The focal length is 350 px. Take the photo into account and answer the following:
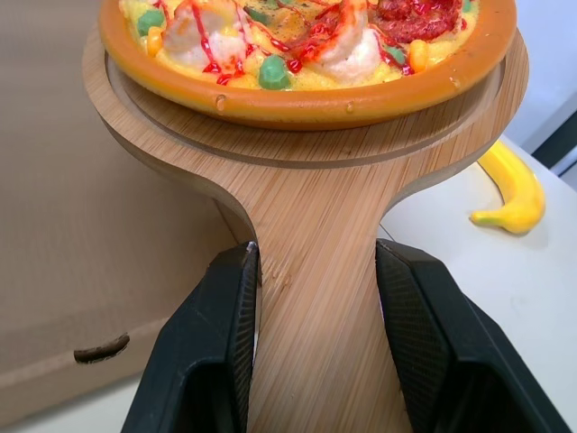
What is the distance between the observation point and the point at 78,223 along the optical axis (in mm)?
200

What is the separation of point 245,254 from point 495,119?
0.348ft

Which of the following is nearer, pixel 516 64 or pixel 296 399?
pixel 296 399

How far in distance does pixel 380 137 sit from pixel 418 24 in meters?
0.047

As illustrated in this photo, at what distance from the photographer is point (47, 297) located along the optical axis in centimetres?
16.7

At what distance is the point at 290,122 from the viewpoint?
104mm

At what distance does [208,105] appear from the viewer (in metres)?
0.104

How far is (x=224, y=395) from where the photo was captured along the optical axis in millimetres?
61

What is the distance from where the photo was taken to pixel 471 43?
0.123 metres

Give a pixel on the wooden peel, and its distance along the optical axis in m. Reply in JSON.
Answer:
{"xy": [315, 181], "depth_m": 0.111}

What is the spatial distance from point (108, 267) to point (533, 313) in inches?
12.52

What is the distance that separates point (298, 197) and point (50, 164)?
19.1cm

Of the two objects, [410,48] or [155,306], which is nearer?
[410,48]

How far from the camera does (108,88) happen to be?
0.134 metres

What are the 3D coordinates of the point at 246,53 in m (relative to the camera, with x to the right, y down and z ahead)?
(-0.014, -0.053, 0.114)

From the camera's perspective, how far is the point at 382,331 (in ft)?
0.281

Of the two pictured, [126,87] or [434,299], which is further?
[126,87]

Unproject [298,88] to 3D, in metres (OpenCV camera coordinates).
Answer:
(0.003, -0.040, 0.111)
